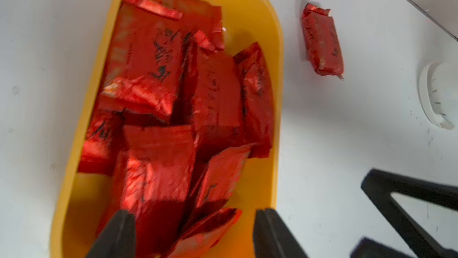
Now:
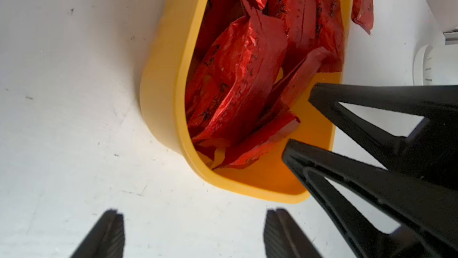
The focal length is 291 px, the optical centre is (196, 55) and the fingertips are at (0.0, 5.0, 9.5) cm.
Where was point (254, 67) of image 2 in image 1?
[144, 193]
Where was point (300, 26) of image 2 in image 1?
[214, 122]
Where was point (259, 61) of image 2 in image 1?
[150, 186]
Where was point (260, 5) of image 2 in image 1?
[162, 117]
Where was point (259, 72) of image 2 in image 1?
[153, 194]
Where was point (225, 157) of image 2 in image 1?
out of view
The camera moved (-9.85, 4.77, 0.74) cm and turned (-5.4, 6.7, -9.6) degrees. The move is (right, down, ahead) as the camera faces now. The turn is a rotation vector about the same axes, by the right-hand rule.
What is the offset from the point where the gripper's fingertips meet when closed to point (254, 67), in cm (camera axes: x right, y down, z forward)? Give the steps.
Same point in image 1: (144, 193)
Lens distortion: small
With the camera's turn undone = (144, 193) rotated by (5.4, -6.7, 9.6) degrees = (91, 151)
Parallax in x = 91 − 254 = -163 px
Pixels from centre = 91 − 196 = -105 px
Depth = (focal length × move right − pixels from centre × move ahead) / parallax = (291 × (-9.85) − (-105) × 0.74) / (-163) = (-2866.35 − (-77.7)) / (-163) = -2788.65 / (-163) = 17.1 cm
Right of the camera = (x − centre x) × depth / focal length = (254 − 196) × 17.1 / 291 = 3.4 cm
Down from the camera = (y − centre y) × depth / focal length = (67 − 55) × 17.1 / 291 = 0.7 cm
From the fingertips = (right, down, depth) − fingertips = (3.4, 0.7, 17.1) − (0.0, 5.0, 9.5) = (3.4, -4.3, 7.6) cm
If I closed now, would that point be between the fingertips? no
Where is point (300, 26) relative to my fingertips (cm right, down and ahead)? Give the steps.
Same point in image 1: (214, 122)
Lens distortion: small
With the camera's turn undone = (214, 122) rotated by (5.4, -6.7, 9.6) degrees = (171, 93)
Parallax in x = 171 − 300 = -129 px
Pixels from centre = 171 − 196 = -25 px
Depth = (focal length × move right − pixels from centre × move ahead) / parallax = (291 × (-9.85) − (-25) × 0.74) / (-129) = (-2866.35 − (-18.5)) / (-129) = -2847.85 / (-129) = 22.1 cm
Right of the camera = (x − centre x) × depth / focal length = (300 − 196) × 22.1 / 291 = 7.9 cm
Down from the camera = (y − centre y) × depth / focal length = (26 − 55) × 22.1 / 291 = -2.2 cm
From the fingertips = (right, down, depth) − fingertips = (7.9, -2.2, 22.1) − (0.0, 5.0, 9.5) = (7.9, -7.2, 12.6) cm
If I closed now, would that point be between the fingertips? no
